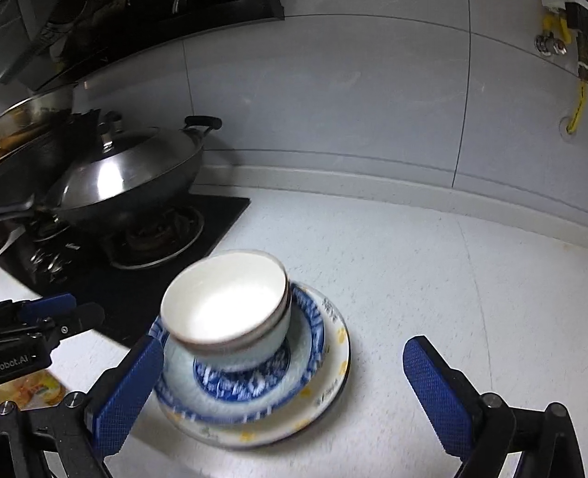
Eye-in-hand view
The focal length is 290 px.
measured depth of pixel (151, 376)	9 centimeters
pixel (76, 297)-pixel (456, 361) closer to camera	pixel (456, 361)
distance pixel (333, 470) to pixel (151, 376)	22 centimeters
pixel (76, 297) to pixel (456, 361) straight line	58 centimeters
